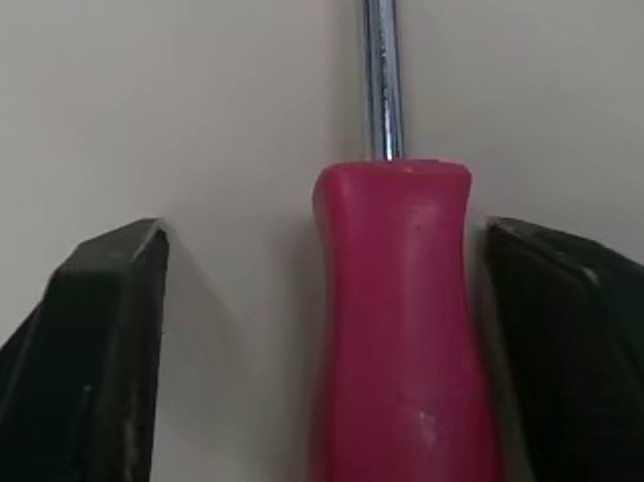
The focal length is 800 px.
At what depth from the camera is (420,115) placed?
0.109m

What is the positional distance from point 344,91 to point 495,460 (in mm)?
51

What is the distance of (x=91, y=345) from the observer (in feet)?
0.227

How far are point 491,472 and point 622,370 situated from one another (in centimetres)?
2.1

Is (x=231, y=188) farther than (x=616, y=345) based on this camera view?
Yes

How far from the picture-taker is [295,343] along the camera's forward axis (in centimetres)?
10.2

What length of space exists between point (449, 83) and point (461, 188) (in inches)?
0.85

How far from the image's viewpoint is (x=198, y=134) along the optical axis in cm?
10.8

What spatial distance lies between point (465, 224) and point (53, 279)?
1.88 inches

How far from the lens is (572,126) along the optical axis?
0.358 feet

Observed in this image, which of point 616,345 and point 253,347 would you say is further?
point 253,347

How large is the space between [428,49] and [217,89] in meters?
0.030

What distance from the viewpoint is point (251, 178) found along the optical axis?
4.20 inches

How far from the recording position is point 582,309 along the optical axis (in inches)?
3.30

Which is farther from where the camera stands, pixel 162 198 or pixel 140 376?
pixel 162 198

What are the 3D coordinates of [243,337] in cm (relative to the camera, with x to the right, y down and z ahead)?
(-1.0, 1.2, 10.1)

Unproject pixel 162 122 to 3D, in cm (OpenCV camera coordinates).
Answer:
(-2.2, -1.6, 10.8)

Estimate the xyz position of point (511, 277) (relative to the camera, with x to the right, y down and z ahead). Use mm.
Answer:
(23, 4, 100)

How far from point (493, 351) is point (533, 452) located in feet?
0.048

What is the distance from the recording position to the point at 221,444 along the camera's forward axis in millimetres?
97

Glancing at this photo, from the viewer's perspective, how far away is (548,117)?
0.359ft
